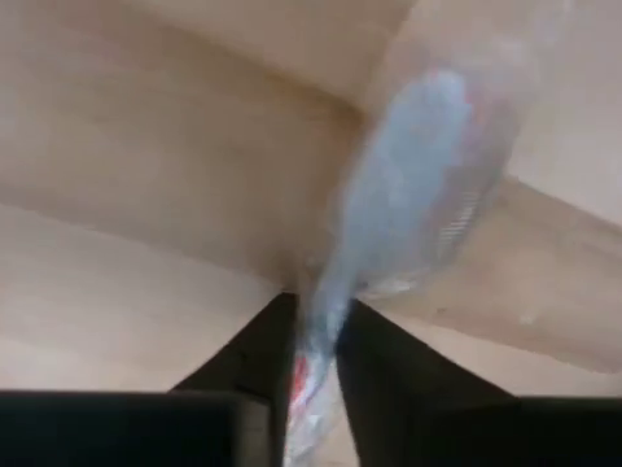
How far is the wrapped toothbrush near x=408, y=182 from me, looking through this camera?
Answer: From the viewpoint of this photo, the wrapped toothbrush near x=408, y=182 is 0.08 m away.
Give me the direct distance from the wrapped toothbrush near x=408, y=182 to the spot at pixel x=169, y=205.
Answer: The wrapped toothbrush near x=408, y=182 and the spot at pixel x=169, y=205 sit about 0.05 m from each other.
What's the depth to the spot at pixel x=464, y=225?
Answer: The spot at pixel x=464, y=225 has a depth from the camera of 0.09 m.
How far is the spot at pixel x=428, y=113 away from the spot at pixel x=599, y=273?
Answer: Measured in 3D, the distance from the spot at pixel x=428, y=113 to the spot at pixel x=599, y=273 is 0.07 m.
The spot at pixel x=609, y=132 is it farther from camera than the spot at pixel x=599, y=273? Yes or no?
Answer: no
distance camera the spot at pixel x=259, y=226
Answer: In camera coordinates, the spot at pixel x=259, y=226 has a depth of 0.09 m.
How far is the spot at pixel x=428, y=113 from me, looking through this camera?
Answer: Looking through the camera, the spot at pixel x=428, y=113 is about 0.07 m away.
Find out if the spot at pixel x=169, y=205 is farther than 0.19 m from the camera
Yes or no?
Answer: no
